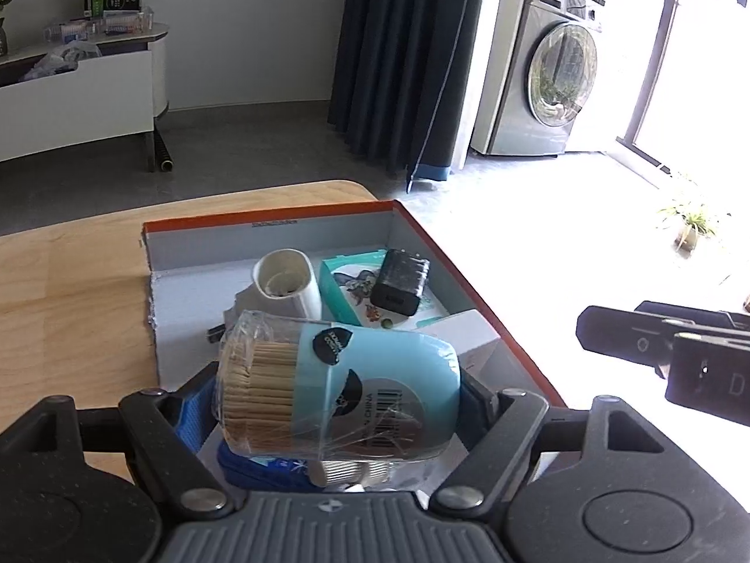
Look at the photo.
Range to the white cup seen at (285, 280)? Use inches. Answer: 11.1 in.
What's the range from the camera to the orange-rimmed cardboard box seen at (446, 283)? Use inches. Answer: 12.7 in.
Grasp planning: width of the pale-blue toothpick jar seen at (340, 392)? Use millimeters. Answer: 38 mm.
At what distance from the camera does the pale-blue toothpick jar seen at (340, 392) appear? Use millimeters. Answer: 108 mm.
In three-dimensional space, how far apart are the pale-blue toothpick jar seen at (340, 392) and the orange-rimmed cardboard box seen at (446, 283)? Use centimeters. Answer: 23.2 cm.
